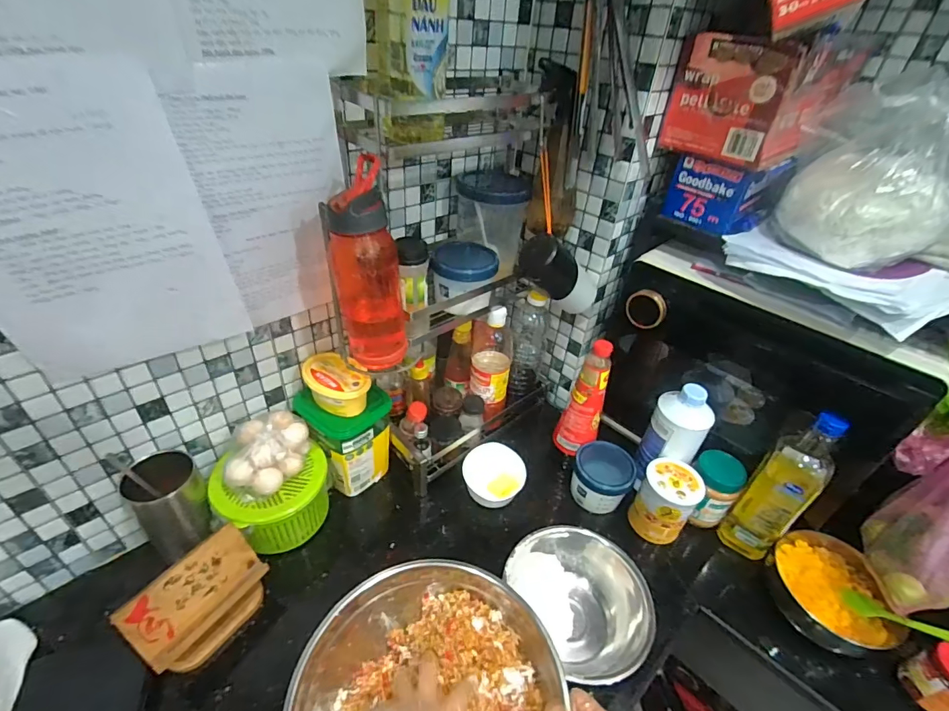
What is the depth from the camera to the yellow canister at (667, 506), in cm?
72.6
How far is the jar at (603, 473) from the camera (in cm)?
76.6
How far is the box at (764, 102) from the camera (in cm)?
66.9
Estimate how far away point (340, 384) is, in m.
0.660
